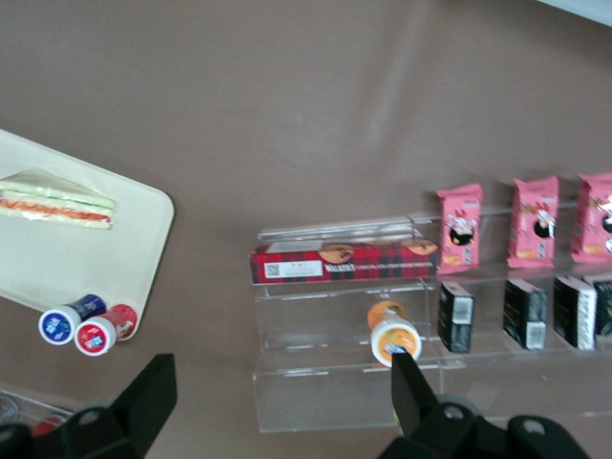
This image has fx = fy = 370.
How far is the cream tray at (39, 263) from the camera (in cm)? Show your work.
Actual size ~ 26.4 cm
Edges: (10, 217), (158, 263)
Size in the image = sqrt((158 - 10)**2 + (263 - 217)**2) = 155 px
Depth = focal length * actual size / size in the image = 370 * 26.4 / 155 = 63.0 cm
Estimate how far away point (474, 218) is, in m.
0.498
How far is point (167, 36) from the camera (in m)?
0.558
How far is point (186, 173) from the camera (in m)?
0.582
